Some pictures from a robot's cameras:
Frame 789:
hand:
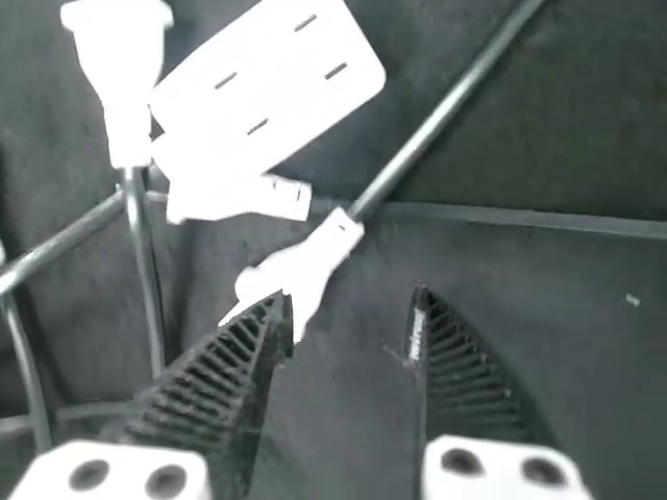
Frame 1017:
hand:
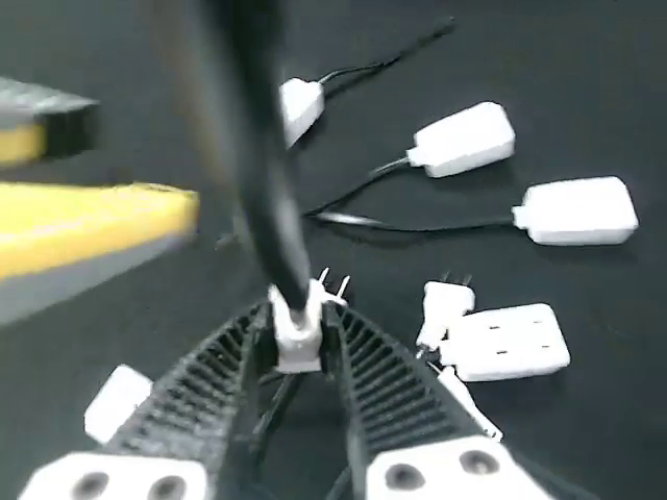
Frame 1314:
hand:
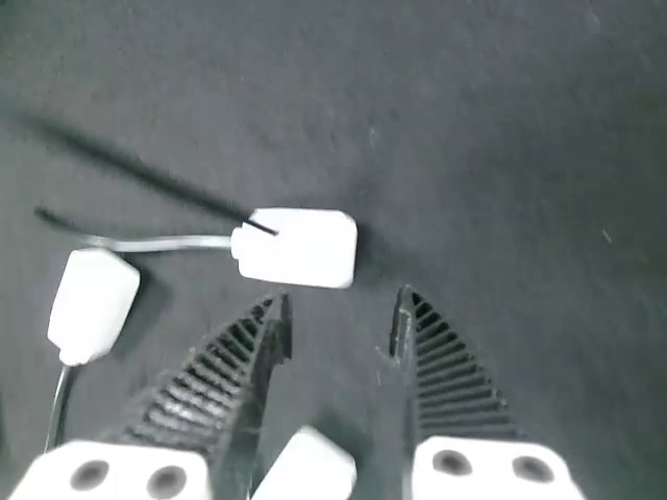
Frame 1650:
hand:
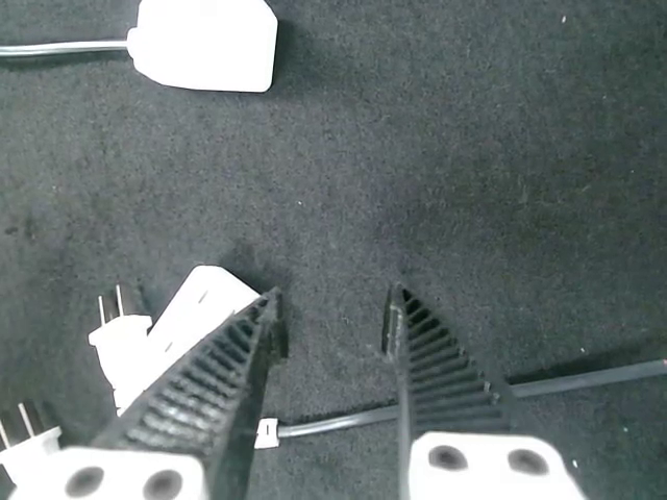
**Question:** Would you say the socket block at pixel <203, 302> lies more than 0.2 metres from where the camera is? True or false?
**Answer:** False.

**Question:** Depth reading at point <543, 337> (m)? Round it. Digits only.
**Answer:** 0.16

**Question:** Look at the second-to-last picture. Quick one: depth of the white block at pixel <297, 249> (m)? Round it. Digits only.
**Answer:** 0.20

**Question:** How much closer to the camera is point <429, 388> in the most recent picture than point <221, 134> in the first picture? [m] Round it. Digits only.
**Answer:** 0.02

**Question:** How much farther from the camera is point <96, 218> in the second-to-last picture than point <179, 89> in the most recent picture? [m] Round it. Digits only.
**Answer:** 0.06

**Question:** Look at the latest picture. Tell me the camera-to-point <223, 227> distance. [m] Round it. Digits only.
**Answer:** 0.18

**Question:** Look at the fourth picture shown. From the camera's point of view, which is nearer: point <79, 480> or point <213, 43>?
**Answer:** point <79, 480>

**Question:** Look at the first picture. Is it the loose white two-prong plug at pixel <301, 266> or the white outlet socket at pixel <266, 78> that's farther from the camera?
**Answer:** loose white two-prong plug

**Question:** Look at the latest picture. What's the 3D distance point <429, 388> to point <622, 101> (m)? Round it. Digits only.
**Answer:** 0.12

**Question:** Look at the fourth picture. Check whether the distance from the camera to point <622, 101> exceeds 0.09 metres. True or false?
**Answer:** True.

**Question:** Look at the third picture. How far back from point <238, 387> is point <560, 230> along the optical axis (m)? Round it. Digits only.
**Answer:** 0.09

